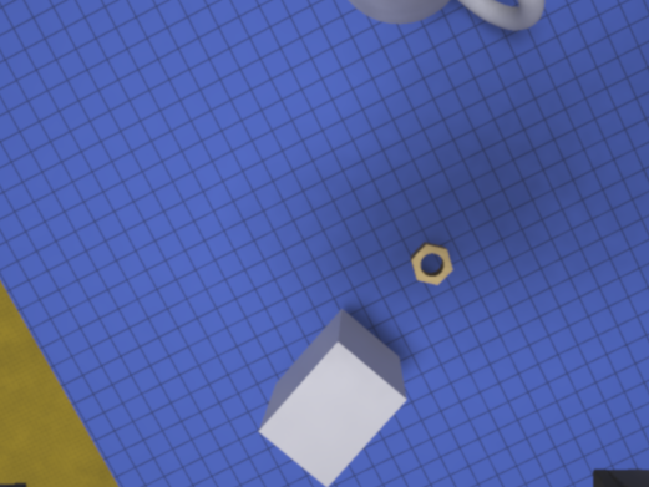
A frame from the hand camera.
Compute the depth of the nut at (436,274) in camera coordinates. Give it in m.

approximately 0.311 m

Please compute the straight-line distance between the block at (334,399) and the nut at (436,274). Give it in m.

approximately 0.085 m

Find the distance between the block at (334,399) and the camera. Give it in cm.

approximately 27.5 cm

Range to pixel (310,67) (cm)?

approximately 30.5 cm

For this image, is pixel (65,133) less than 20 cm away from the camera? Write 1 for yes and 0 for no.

0

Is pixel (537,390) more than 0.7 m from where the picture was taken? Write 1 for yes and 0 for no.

0

